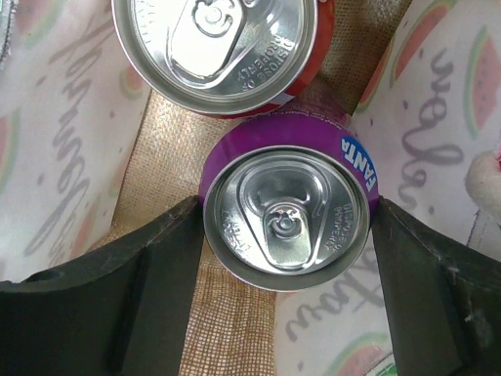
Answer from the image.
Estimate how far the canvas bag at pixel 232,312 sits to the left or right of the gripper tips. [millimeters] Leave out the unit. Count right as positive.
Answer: -32
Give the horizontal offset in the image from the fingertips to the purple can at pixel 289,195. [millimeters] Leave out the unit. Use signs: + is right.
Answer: 1
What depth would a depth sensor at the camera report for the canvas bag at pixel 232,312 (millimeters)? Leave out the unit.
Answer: 219
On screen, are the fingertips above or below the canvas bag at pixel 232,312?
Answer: above
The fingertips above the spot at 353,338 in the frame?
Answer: yes
